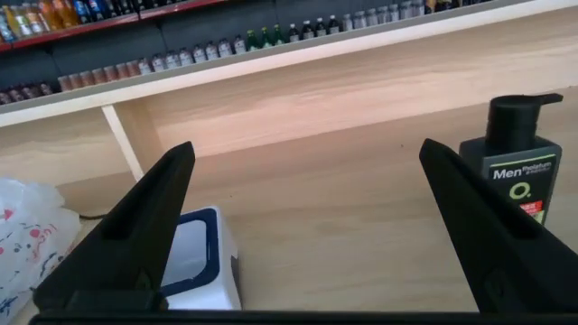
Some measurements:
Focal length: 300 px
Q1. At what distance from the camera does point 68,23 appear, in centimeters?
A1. 171.0

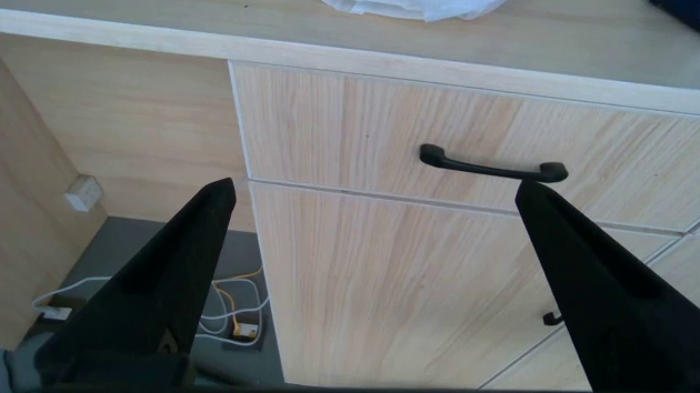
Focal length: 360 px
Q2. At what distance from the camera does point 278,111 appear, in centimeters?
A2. 32.7

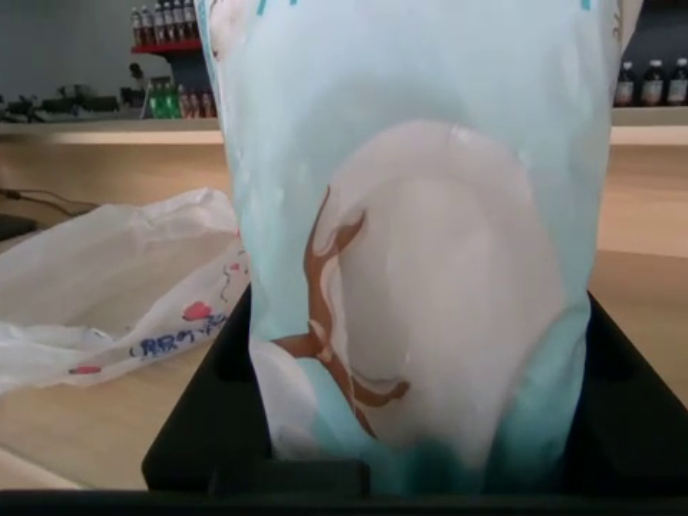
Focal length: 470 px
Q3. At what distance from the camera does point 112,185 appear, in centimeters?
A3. 95.7

